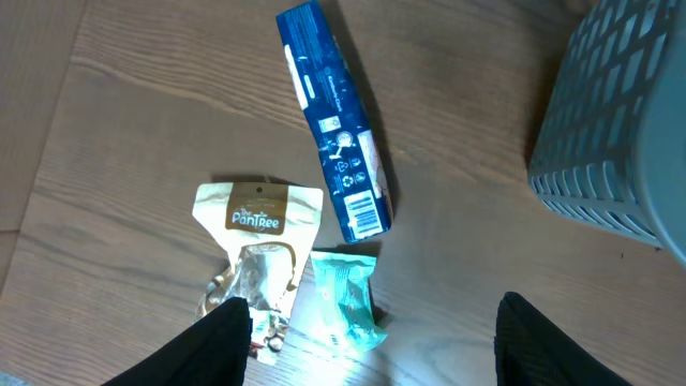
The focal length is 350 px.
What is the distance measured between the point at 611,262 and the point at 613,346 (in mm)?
99

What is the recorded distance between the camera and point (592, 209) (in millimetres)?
257

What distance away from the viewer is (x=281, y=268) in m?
0.441

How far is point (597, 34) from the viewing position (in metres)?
0.289

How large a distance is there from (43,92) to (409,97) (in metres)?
0.523

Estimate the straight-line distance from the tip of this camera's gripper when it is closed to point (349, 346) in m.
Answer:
0.341

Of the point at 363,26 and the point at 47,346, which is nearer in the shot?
the point at 363,26

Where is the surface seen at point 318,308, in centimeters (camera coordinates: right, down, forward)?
(-3.3, 14.7, 44.6)

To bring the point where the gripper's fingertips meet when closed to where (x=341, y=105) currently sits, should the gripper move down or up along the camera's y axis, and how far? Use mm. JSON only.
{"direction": "up", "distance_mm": 130}

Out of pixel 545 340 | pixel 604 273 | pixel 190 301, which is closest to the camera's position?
pixel 545 340

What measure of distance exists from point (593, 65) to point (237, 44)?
0.407m

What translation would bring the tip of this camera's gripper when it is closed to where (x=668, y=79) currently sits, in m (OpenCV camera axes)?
(0.142, -0.083, 0.055)

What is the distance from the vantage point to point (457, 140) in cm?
43.1

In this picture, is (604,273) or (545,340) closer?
(545,340)

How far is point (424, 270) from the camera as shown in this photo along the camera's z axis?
16.99 inches

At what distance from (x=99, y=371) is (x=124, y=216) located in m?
0.220

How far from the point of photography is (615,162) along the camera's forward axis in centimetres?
20.2

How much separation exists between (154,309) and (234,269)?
0.137 metres

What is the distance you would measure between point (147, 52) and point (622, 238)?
658mm

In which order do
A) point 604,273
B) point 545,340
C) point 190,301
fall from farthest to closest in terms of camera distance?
point 190,301 → point 604,273 → point 545,340

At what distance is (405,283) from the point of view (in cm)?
43.4

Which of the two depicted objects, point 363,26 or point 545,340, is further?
point 363,26

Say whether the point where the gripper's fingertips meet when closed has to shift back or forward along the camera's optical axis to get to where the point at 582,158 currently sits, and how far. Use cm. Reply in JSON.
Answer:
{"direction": "forward", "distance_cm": 15.5}

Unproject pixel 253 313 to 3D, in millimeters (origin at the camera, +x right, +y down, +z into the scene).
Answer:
(-22, 29, 83)

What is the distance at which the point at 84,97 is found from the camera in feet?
1.617

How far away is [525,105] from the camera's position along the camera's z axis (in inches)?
16.61

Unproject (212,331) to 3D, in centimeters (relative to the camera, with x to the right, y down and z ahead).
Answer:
(-2.8, 2.9, 7.3)
